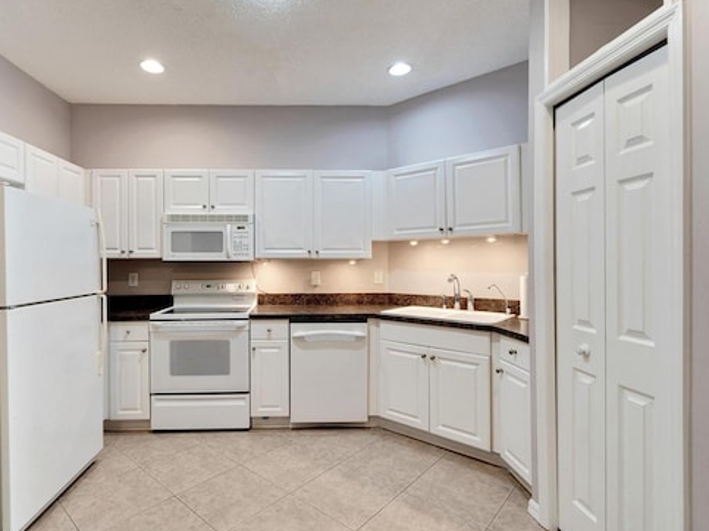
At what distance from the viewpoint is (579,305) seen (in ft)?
5.37

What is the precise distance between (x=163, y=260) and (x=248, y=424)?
1513 millimetres

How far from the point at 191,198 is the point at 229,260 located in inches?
24.1

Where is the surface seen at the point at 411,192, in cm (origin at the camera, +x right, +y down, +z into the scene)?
(43, -57, 291)

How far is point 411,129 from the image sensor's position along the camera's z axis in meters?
3.21

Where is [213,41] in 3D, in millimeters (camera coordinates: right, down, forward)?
(-912, -1427, 2196)

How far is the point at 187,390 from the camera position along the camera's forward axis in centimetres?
252

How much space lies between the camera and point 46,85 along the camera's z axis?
2597 millimetres

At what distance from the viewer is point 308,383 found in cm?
266

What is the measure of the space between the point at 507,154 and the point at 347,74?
130 centimetres

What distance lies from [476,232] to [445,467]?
1.54 metres

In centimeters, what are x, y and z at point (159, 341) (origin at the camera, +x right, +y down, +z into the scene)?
(-146, 56, 250)

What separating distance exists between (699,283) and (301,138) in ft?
9.37

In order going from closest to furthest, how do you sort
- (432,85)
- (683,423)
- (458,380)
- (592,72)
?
(683,423)
(592,72)
(458,380)
(432,85)

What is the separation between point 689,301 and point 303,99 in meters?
2.88

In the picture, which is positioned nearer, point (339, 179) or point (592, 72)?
point (592, 72)

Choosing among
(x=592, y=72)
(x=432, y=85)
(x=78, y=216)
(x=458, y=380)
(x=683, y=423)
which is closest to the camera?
(x=683, y=423)

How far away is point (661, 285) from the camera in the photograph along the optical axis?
4.22 feet

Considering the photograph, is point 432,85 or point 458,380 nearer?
point 458,380

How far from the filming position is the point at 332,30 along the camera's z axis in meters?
2.17

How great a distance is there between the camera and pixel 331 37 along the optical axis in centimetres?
225

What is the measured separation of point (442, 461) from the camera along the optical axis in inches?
92.7

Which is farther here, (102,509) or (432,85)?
(432,85)
